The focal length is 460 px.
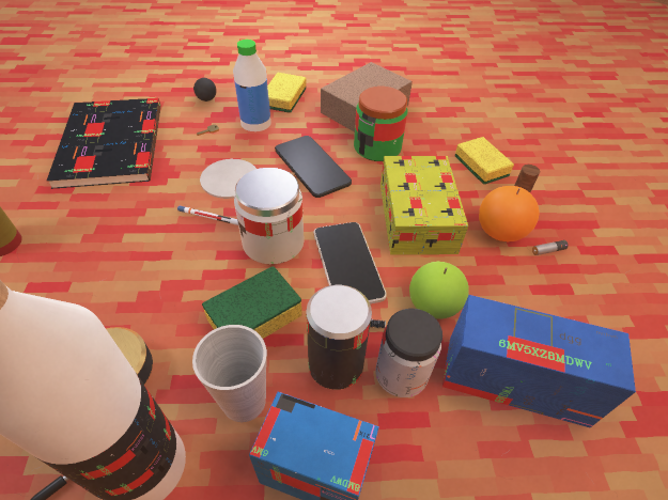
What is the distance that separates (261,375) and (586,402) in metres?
0.336

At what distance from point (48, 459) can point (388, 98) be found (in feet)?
2.168

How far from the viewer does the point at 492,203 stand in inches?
25.77

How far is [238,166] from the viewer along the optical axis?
788 millimetres

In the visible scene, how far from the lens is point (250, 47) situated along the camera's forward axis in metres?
0.762

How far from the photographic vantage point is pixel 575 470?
0.475 meters

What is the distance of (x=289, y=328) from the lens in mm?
582

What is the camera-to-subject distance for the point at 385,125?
0.752 m

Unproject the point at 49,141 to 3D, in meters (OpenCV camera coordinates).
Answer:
(-0.503, -0.191, 0.827)

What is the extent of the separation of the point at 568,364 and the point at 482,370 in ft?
0.269

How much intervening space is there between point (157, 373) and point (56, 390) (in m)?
0.278

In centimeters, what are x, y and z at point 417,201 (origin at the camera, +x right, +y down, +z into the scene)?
(11.8, -6.9, 65.8)

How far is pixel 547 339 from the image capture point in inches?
18.48

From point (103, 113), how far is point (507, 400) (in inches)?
32.41

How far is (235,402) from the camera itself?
1.455ft

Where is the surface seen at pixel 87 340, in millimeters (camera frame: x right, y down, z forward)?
(-157, 57, 290)

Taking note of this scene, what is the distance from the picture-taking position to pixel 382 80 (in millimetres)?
891
